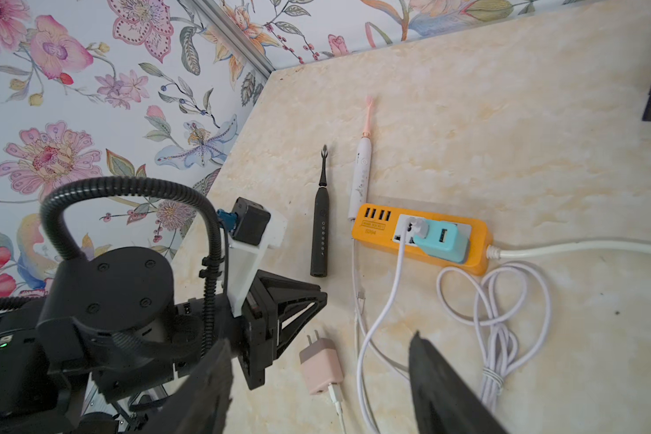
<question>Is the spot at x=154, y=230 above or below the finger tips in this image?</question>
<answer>The spot at x=154, y=230 appears above the finger tips in the image.</answer>
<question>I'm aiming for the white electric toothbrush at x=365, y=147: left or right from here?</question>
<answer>Right, that's it.</answer>
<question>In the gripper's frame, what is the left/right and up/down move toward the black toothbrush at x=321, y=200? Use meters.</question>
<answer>To line the gripper up with the black toothbrush at x=321, y=200 in its own frame, it should move 0.005 m to the left and 0.130 m down.</answer>
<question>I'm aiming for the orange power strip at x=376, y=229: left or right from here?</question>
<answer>Right, that's it.</answer>
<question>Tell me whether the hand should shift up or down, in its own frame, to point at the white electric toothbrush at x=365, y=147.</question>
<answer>The gripper should go down.</answer>
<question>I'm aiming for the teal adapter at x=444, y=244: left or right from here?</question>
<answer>Right, that's it.</answer>
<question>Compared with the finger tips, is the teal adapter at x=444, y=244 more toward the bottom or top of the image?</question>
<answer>The teal adapter at x=444, y=244 is nearer the top of the image than the finger tips.</answer>
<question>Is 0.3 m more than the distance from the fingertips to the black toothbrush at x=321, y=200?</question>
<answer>No</answer>
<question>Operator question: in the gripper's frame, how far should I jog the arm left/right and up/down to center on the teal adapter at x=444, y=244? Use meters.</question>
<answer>In the gripper frame, pointing the fingers straight at the teal adapter at x=444, y=244 calls for a shift of 0.112 m to the right and 0.075 m down.</answer>
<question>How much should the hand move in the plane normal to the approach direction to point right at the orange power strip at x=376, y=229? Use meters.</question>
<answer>The gripper should go 0.067 m to the right and 0.118 m down.</answer>
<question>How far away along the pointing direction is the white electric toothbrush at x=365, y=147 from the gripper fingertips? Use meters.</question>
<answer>That'd be 0.382 m.</answer>
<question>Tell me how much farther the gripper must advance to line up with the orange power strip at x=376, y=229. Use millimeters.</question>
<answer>About 254 mm, forward only.</answer>
